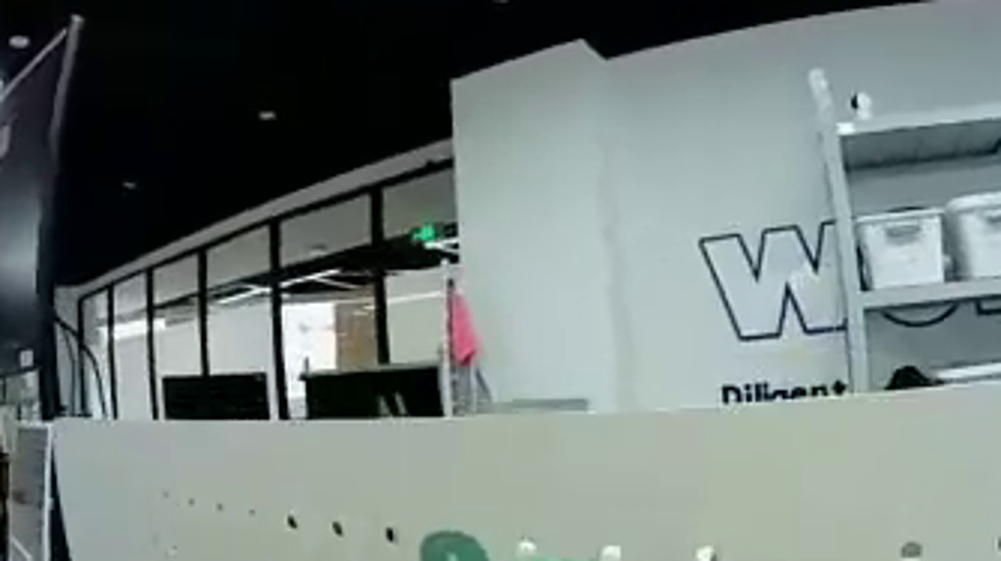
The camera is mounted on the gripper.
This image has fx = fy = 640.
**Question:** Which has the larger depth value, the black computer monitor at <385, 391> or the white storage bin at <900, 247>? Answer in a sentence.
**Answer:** Comparing how far the black computer monitor at <385, 391> and the white storage bin at <900, 247> are from the camera, the farther is the black computer monitor.

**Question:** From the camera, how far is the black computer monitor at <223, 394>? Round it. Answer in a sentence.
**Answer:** The estimated depth of the black computer monitor at <223, 394> from the camera is 319 cm.

